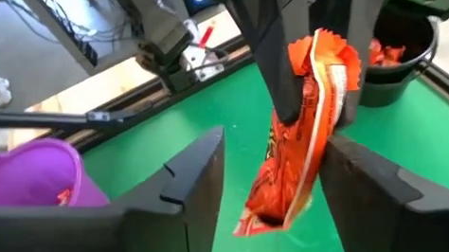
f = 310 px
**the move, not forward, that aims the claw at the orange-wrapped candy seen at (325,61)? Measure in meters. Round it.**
right by 0.01 meters; up by 0.03 meters

